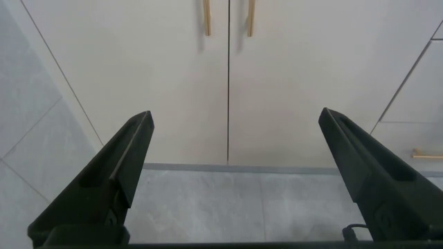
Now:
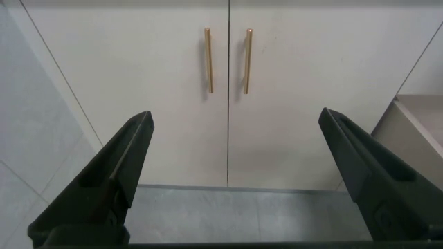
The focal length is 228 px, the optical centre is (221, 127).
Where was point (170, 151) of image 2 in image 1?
[163, 120]
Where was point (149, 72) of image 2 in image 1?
[133, 13]
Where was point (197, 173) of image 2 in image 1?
[194, 149]
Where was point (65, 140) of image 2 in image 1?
[38, 102]
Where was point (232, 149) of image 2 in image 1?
[233, 118]
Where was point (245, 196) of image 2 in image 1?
[247, 178]
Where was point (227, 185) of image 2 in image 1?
[227, 164]
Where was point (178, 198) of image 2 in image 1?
[173, 180]
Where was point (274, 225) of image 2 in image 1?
[280, 208]
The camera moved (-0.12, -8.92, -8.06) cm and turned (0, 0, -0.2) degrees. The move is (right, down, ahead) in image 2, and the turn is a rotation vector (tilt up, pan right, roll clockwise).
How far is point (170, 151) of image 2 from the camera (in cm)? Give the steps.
In image 1: (163, 120)
Lens distortion: small
Without the rotation = (163, 120) rotated by (0, 0, 0.2) degrees = (163, 120)
Disparity in y = 120 - 151 = -31 px
Pixels from centre = 120 - 127 = -7 px
Depth = (focal length * move down - pixels from centre * move ahead) / disparity = (228 * (-8.92) - (-7) * (-8.06)) / (-31) = (-2033.76 - 56.42) / (-31) = -2090.18 / (-31) = 67.4 cm
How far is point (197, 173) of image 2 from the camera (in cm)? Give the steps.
In image 1: (194, 149)
Lens distortion: small
Without the rotation = (194, 149) rotated by (0, 0, 0.2) degrees = (194, 149)
Disparity in y = 149 - 173 = -24 px
Pixels from centre = 149 - 127 = 22 px
Depth = (focal length * move down - pixels from centre * move ahead) / disparity = (228 * (-8.92) - 22 * (-8.06)) / (-24) = (-2033.76 - (-177.32)) / (-24) = -1856.44 / (-24) = 77.4 cm
